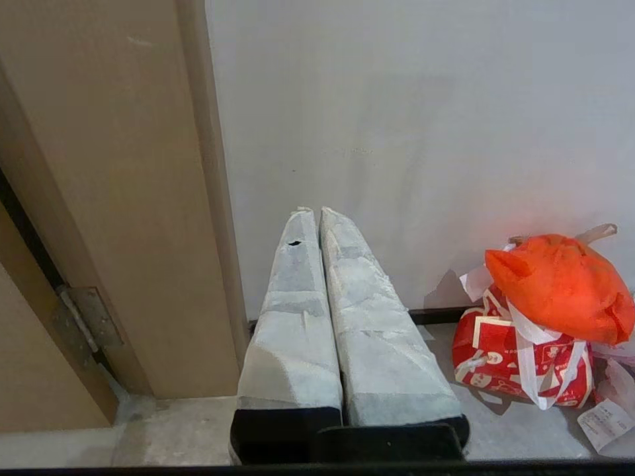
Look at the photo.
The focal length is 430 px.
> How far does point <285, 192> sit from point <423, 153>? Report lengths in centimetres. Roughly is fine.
about 23 centimetres
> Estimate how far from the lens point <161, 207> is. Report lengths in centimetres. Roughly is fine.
about 52 centimetres
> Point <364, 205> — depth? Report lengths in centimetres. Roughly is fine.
about 77 centimetres
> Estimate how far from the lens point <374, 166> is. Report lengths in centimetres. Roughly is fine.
about 72 centimetres
